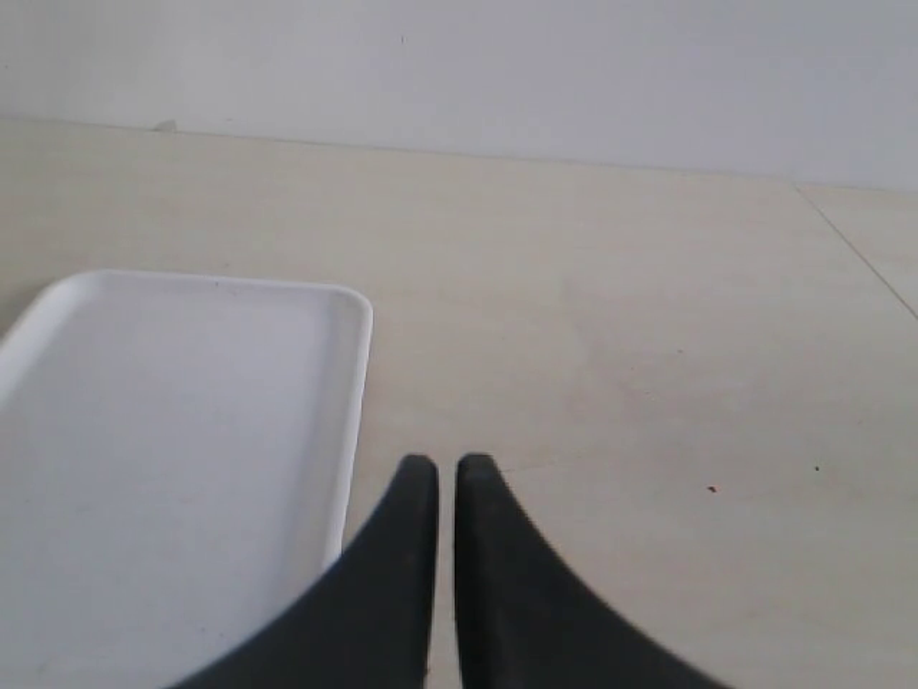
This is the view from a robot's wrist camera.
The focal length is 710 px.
What's the approach-axis offset to the tray located at [180, 409] from the fingertips?
approx. 21.3 centimeters
Is the tray located at [180, 409] positioned to the left or right of the gripper in this frame?
left
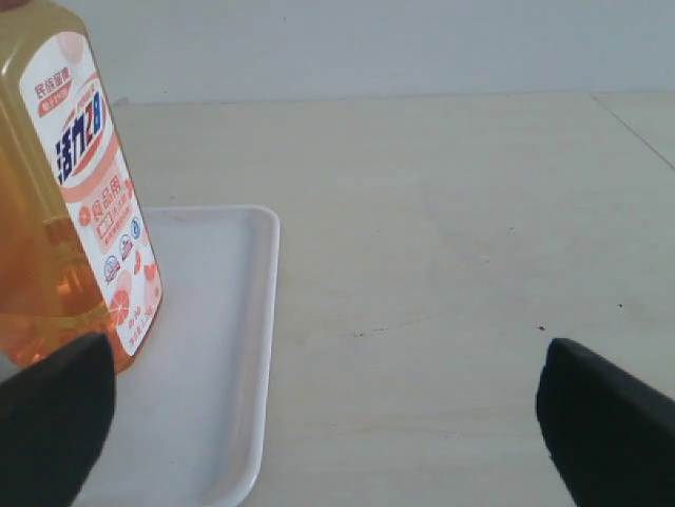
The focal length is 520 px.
What's the approach-axis offset to the tray located at [184, 446] from the fingertips?
approx. 11.6 centimeters
Is the tray located at [184, 446] positioned to the left or right of the gripper in this frame?
left
